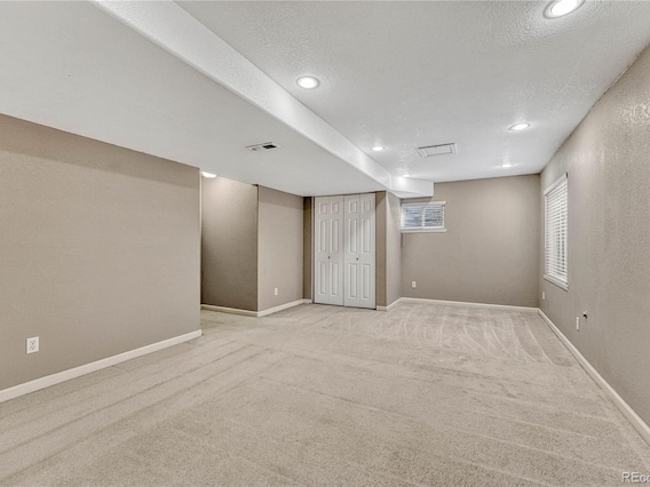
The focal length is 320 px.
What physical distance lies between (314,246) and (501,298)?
3654 millimetres

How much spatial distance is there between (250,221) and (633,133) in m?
4.72

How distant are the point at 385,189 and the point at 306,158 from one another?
95.7 inches

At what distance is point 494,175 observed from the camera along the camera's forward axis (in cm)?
568

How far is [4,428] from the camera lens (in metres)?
2.13

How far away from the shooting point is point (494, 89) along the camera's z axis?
8.33 ft

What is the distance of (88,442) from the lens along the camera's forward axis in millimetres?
1969

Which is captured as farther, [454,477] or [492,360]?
[492,360]

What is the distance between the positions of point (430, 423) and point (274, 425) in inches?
41.4

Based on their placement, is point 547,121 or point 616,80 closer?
point 616,80

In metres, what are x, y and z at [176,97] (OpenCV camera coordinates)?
(-1.01, -0.99, 2.19)

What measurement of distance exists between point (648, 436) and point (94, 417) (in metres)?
3.55

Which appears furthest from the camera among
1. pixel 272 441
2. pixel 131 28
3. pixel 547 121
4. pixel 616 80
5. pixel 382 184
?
pixel 382 184

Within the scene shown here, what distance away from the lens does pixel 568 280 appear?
12.0ft

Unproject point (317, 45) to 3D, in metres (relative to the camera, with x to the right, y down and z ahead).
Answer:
(-0.04, -1.23, 1.99)

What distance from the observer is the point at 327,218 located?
6.41 meters

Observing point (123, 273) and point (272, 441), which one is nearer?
point (272, 441)

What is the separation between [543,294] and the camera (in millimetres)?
5213

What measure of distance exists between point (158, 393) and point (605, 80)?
14.0 ft

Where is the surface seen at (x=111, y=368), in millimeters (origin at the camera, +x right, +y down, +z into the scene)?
(-2051, 1204, 3118)

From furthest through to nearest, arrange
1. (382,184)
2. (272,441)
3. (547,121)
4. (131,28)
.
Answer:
(382,184) → (547,121) → (272,441) → (131,28)

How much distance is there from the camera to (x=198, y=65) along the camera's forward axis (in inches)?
72.2

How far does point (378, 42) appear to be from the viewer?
6.47 ft
